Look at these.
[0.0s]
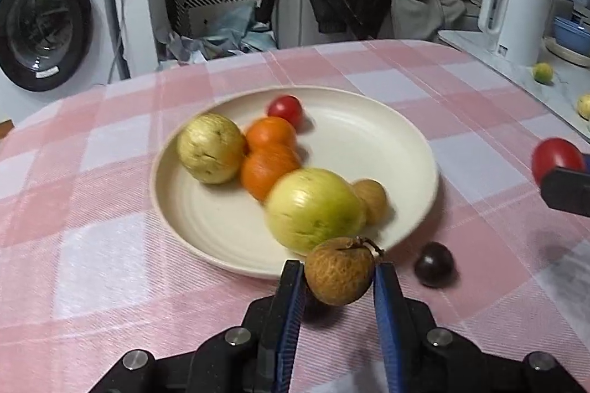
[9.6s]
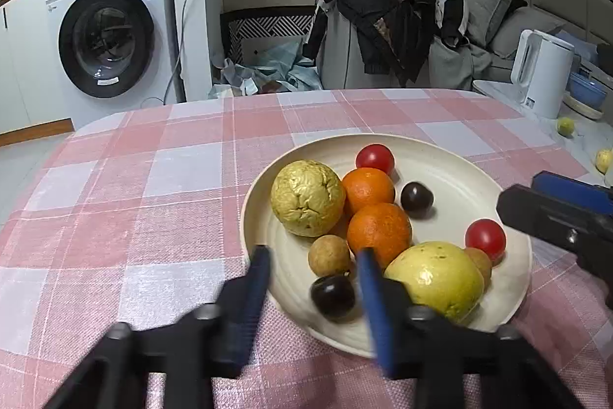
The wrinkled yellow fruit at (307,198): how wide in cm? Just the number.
5
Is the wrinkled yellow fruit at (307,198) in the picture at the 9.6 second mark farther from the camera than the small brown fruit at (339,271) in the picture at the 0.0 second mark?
Yes
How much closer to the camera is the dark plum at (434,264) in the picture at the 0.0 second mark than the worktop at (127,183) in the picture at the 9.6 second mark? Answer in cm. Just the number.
7
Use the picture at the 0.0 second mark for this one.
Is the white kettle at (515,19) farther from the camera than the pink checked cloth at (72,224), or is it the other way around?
white kettle
